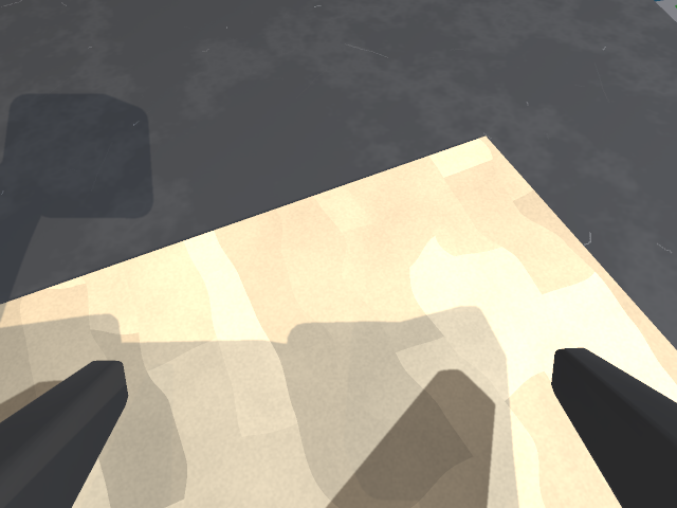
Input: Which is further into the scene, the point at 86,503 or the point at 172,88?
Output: the point at 172,88
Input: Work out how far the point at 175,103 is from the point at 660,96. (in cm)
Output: ~15.3 cm
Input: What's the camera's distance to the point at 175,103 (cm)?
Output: ~17.6 cm
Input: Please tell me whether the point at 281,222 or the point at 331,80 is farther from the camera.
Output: the point at 331,80
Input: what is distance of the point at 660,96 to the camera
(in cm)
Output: ~17.2 cm
